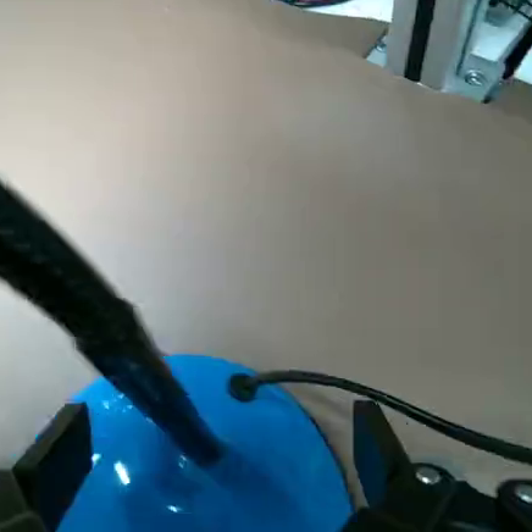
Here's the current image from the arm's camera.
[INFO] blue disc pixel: (275, 471)
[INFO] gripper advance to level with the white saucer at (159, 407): not in this picture
